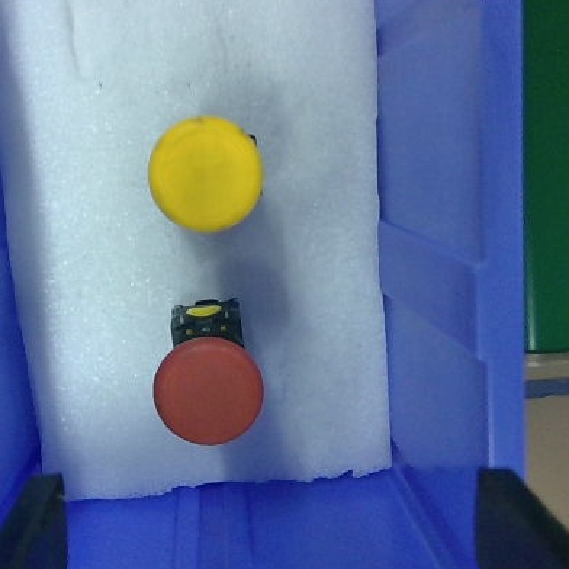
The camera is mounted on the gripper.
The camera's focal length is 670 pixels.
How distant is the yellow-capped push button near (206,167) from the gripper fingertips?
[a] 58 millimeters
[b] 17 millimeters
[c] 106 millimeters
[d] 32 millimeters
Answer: [c]
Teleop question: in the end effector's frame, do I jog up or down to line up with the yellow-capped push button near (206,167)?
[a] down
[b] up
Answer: [b]
